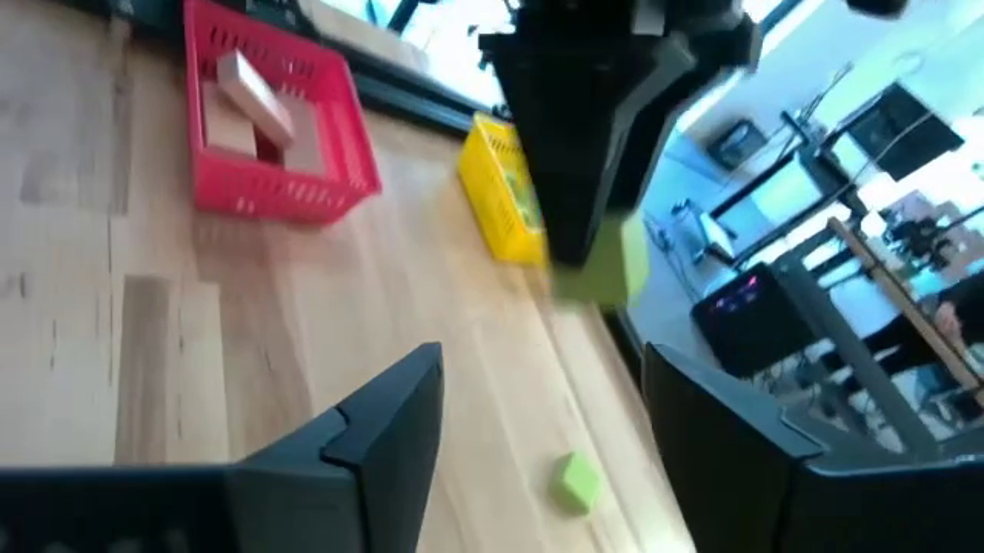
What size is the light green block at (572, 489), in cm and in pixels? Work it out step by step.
Actual size ~ 3.8 cm
Opposite edges: (564, 507), (587, 460)
Size in the image = sqrt((587 - 564)**2 + (507 - 460)**2) = 52 px
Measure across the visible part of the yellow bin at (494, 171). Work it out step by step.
Actual size ~ 15.3 cm
Opposite edges: (476, 116), (522, 261)
Size in the image = sqrt((522 - 476)**2 + (261 - 116)**2) = 152 px
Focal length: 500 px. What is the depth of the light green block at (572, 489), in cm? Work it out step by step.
Depth = focal length * actual size / size in the image = 500 * 3.8 / 52 = 36.5 cm
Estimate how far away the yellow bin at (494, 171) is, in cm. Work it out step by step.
Depth = focal length * actual size / size in the image = 500 * 15.3 / 152 = 50.3 cm
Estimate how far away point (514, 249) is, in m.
0.459
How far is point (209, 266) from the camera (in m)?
0.287
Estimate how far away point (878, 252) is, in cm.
278.1
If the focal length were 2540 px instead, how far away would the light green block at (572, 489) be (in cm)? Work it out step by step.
Depth = focal length * actual size / size in the image = 2540 * 3.8 / 52 = 185.6 cm
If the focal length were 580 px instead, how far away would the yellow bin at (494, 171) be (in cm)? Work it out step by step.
Depth = focal length * actual size / size in the image = 580 * 15.3 / 152 = 58.4 cm
